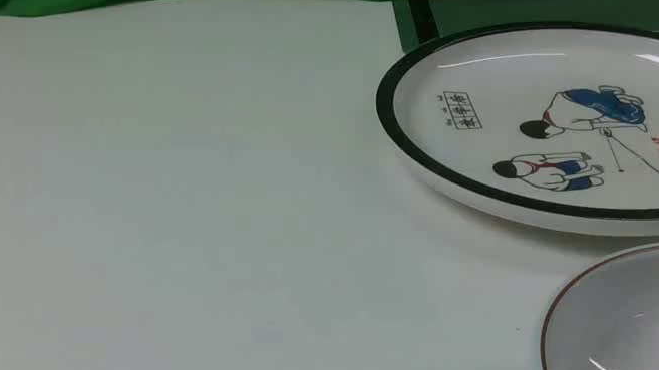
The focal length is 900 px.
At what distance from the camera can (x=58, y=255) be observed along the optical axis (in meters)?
0.38

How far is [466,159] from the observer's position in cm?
42.4

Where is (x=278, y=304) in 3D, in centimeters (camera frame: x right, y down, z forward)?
(-2.0, 4.6, 34.9)

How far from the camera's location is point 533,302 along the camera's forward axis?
35.0 centimetres

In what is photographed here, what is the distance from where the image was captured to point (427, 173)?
387 millimetres

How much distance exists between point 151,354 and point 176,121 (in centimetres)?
17.5

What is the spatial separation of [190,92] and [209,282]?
169 mm

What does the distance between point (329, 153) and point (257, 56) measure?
0.12m

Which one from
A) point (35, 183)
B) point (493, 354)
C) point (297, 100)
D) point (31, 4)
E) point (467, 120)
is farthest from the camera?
point (31, 4)

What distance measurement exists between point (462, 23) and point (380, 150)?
6.15 inches

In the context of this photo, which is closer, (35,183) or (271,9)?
(35,183)

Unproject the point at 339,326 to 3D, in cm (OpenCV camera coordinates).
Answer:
(0.4, 5.3, 33.7)

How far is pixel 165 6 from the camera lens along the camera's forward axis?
0.61 meters

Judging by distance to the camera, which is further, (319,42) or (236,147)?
(319,42)

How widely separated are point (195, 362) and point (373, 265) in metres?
0.09

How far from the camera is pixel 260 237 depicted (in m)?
0.39

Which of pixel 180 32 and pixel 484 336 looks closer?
pixel 484 336

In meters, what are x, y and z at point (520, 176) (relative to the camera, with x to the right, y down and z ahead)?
(0.085, -0.003, 0.412)

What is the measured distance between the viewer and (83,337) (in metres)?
0.33

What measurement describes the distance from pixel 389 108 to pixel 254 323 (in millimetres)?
140

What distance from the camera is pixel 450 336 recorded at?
33.3 cm

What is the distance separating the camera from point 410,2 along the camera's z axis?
0.59 m

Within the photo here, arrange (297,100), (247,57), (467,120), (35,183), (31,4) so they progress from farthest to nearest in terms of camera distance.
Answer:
(31,4)
(247,57)
(297,100)
(467,120)
(35,183)
